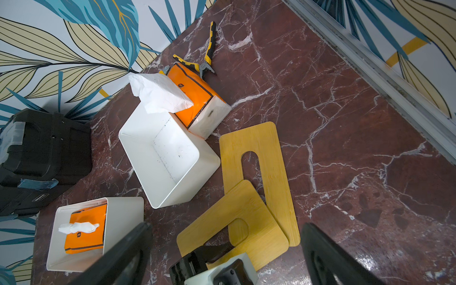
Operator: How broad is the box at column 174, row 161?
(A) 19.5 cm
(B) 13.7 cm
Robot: B
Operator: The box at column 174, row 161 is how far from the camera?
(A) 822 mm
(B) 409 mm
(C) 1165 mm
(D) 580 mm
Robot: B
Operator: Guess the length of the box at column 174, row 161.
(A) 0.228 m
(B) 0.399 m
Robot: A
